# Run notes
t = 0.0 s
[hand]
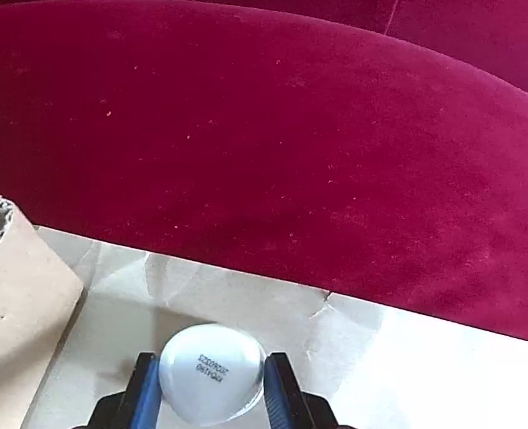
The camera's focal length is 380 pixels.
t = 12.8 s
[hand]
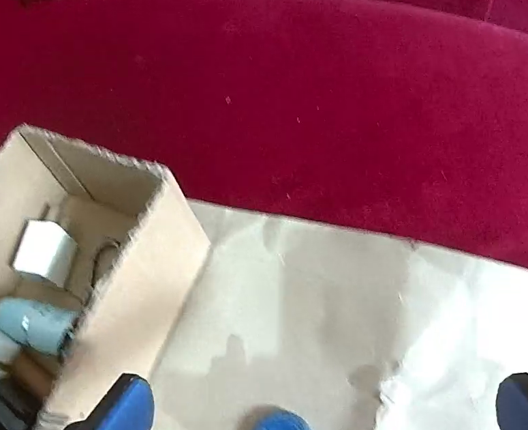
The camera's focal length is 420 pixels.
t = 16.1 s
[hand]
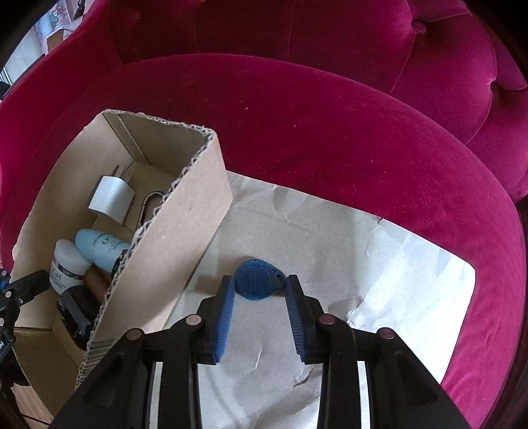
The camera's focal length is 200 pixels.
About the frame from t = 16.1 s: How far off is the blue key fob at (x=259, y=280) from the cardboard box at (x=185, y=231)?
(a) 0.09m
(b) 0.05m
(b) 0.05m
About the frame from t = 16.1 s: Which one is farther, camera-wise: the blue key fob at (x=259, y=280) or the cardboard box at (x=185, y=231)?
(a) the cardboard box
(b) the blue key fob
(b) the blue key fob
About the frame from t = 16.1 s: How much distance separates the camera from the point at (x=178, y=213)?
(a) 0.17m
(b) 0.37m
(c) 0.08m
(c) 0.08m
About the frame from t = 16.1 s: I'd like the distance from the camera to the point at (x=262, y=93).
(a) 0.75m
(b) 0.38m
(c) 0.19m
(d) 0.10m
(c) 0.19m
